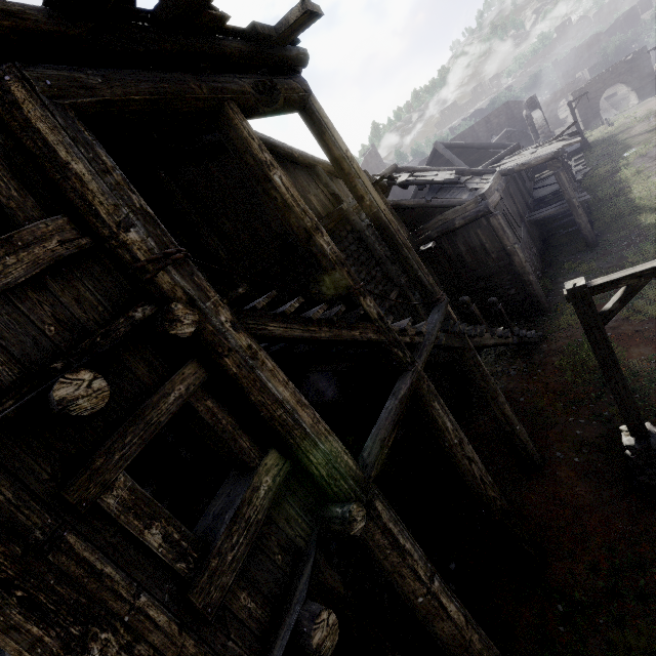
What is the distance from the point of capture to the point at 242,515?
2980 millimetres

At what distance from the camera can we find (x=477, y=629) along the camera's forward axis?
4387mm

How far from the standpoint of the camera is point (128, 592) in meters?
2.34

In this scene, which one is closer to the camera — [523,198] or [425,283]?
[425,283]

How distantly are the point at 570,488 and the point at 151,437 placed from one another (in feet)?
29.4

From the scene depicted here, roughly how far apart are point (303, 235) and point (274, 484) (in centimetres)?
329

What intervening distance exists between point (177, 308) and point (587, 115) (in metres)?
60.6

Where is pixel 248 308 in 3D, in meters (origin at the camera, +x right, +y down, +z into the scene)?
(-0.89, -0.23, 3.69)

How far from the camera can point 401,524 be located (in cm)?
408

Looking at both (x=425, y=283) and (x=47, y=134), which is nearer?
(x=47, y=134)

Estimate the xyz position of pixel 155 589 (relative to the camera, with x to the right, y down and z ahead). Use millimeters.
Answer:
(-1288, 1952, 2445)

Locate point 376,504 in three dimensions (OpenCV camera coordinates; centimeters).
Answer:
(58, 211, 391)

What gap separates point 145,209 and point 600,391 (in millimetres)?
11525

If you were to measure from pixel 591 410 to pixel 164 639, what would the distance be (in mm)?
10600

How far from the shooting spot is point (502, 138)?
41.8 meters

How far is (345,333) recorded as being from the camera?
4.65 meters

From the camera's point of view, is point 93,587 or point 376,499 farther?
point 376,499

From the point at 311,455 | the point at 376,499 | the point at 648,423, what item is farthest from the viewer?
the point at 648,423

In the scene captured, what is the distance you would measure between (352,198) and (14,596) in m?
10.2

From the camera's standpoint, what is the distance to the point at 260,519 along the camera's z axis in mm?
3080

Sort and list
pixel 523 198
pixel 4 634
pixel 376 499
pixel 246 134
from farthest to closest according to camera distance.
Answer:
pixel 523 198 → pixel 246 134 → pixel 376 499 → pixel 4 634

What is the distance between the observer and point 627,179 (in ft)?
64.7

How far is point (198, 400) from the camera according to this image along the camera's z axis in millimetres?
3080
